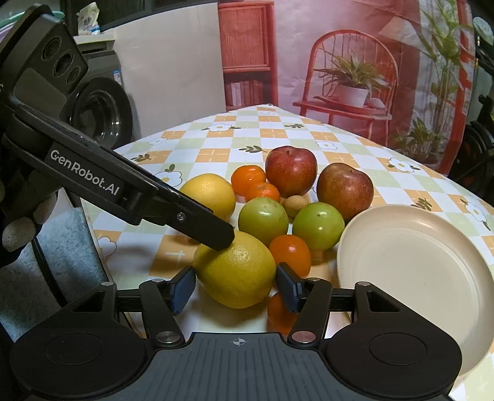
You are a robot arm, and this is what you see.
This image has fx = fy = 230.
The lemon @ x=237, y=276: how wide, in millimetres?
I'd estimate 48 millimetres.
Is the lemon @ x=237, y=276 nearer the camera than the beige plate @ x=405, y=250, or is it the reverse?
Closer: the lemon
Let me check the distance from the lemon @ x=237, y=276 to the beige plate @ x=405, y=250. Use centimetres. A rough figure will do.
That's roughly 19 centimetres.
